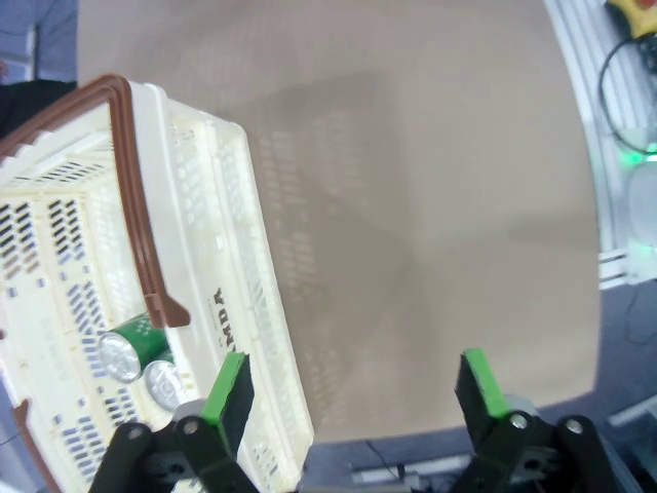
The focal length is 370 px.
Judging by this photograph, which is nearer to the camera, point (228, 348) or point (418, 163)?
point (228, 348)

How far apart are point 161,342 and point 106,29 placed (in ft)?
1.371

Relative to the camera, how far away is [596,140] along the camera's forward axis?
1.416 feet

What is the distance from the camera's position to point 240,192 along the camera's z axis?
344 mm

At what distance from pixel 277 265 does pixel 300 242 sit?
35 mm

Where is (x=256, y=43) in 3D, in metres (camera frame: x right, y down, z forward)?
(-0.077, -0.227, 0.355)

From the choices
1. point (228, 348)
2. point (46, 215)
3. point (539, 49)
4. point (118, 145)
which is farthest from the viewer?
point (46, 215)

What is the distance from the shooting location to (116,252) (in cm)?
41.8

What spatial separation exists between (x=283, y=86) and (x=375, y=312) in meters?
0.254

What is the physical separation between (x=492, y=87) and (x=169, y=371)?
15.82 inches

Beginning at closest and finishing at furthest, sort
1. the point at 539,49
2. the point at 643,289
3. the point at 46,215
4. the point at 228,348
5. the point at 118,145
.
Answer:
the point at 118,145
the point at 228,348
the point at 539,49
the point at 46,215
the point at 643,289

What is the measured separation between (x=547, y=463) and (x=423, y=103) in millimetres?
337

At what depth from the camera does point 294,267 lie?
38.8 centimetres

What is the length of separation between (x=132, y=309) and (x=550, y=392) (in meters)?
0.527

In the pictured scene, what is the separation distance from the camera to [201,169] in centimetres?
27.4

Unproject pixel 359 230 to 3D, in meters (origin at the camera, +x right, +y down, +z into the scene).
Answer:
(0.032, -0.022, 0.372)

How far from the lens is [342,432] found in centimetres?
41.2

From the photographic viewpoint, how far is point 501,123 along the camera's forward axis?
0.333 m

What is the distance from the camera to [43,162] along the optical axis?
0.840ft

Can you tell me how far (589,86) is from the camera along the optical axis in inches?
16.49

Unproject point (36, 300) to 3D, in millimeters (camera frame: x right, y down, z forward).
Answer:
(-314, 51, 312)

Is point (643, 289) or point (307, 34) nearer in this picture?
point (307, 34)

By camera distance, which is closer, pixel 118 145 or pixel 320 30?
pixel 118 145
